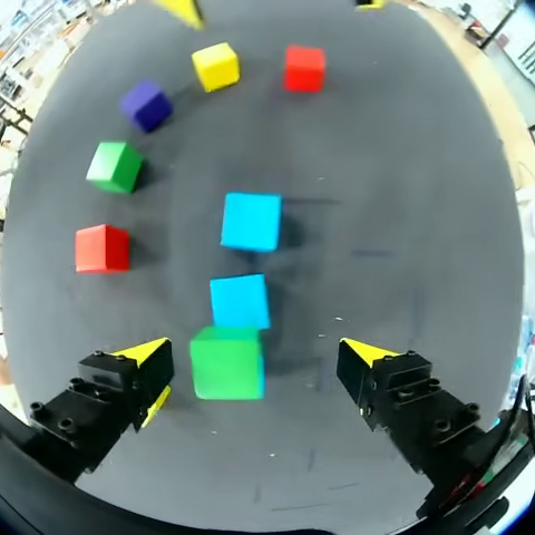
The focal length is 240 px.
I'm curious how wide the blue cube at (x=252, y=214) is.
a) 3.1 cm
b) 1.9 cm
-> a
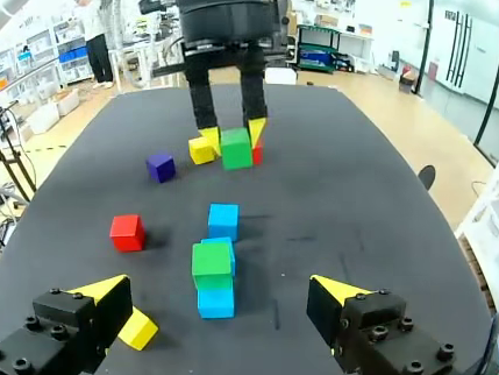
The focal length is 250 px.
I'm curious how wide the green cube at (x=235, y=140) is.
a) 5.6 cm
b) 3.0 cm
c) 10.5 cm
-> b
